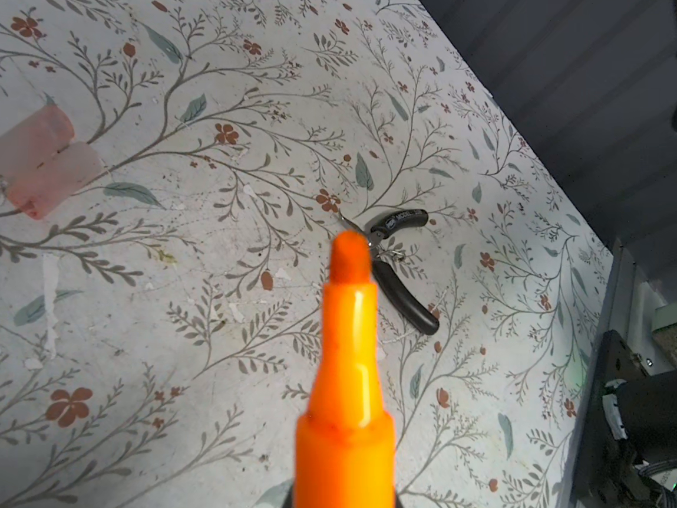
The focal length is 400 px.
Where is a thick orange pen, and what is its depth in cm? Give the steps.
Location: (344, 431)
Endpoints: (296, 429), (393, 429)
Size in the image = 393 − 296 = 97 px
True size ≈ 1.5 cm
Depth = focal length × true size / size in the image = 400 × 1.5 / 97 = 6.2 cm
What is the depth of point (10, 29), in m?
0.20
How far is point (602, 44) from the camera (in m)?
0.48
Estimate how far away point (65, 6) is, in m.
0.22
